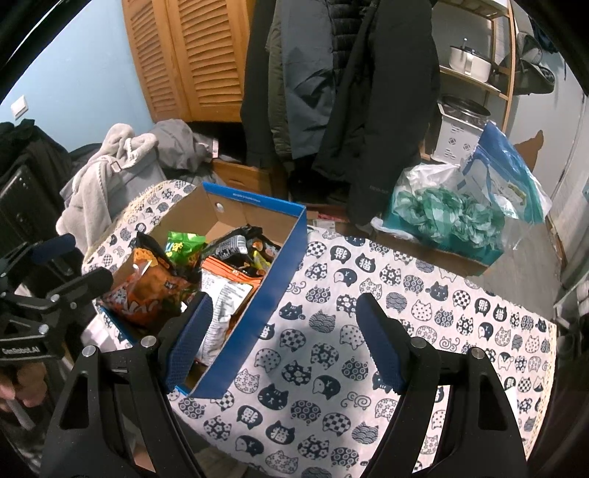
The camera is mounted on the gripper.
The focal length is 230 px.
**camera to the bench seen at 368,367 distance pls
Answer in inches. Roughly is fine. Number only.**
11

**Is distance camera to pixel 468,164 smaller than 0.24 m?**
no

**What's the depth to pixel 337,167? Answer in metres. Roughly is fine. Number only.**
0.61

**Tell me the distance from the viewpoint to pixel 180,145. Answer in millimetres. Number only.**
765

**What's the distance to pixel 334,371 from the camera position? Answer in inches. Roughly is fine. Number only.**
11

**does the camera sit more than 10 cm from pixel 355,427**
yes

